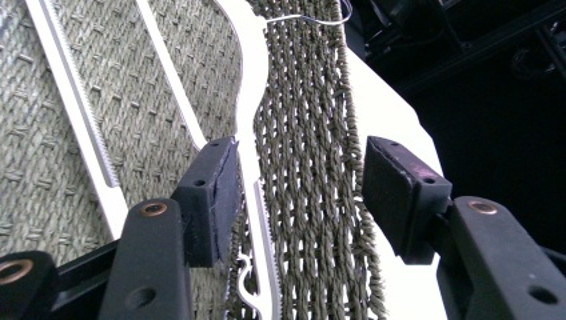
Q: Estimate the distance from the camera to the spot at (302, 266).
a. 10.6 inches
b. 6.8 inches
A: b. 6.8 inches
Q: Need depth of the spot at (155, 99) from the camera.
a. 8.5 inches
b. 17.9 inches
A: a. 8.5 inches
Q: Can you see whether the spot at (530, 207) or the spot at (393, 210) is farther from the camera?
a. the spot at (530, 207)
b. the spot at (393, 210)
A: a. the spot at (530, 207)
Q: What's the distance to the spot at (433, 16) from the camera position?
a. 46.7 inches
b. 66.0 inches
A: a. 46.7 inches
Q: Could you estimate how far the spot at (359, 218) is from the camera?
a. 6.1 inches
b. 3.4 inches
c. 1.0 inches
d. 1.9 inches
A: a. 6.1 inches
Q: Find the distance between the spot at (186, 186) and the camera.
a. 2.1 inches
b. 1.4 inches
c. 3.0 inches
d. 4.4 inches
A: c. 3.0 inches
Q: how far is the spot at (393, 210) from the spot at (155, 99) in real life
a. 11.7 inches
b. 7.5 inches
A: b. 7.5 inches
